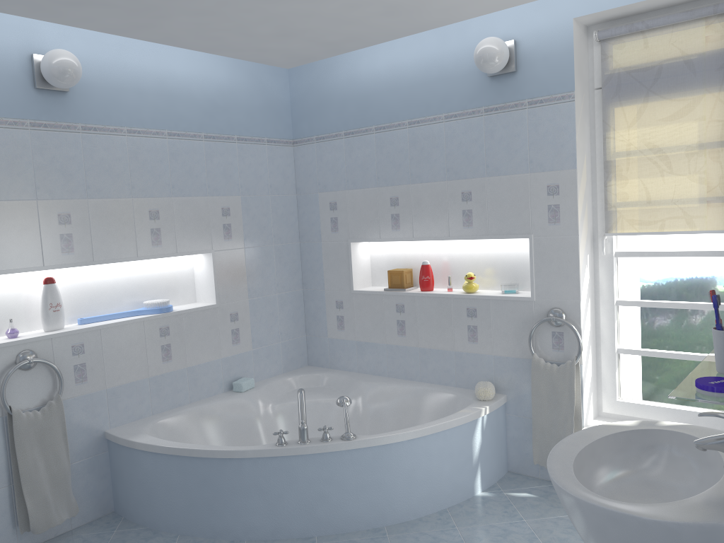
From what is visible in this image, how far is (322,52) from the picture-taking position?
3.44 meters

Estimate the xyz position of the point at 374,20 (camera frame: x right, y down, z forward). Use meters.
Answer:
(0.06, -1.17, 2.93)

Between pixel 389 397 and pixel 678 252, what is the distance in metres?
1.81

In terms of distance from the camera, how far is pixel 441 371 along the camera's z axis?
3.78m

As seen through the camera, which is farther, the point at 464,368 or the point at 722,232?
the point at 464,368

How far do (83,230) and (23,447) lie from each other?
1080 millimetres

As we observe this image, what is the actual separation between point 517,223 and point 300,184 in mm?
1639

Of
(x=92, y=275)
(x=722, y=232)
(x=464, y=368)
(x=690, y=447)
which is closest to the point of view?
(x=690, y=447)

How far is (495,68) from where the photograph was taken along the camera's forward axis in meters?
3.19

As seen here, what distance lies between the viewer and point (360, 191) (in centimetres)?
403

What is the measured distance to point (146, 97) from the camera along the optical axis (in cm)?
348

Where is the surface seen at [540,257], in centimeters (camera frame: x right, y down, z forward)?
(94, -7, 331)

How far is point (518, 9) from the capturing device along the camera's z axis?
3241mm

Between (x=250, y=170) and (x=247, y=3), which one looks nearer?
(x=247, y=3)

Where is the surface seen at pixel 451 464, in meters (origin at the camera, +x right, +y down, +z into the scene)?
(0.45, 0.98, 3.18)

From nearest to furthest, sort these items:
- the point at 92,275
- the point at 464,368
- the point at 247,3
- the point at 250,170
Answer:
the point at 247,3
the point at 92,275
the point at 464,368
the point at 250,170

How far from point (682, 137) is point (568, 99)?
1.85 ft

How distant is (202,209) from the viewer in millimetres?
3778

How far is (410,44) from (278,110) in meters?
1.05

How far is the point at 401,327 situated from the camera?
12.9 ft

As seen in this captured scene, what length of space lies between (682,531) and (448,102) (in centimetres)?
273

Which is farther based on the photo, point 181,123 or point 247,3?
point 181,123

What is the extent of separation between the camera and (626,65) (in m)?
3.10
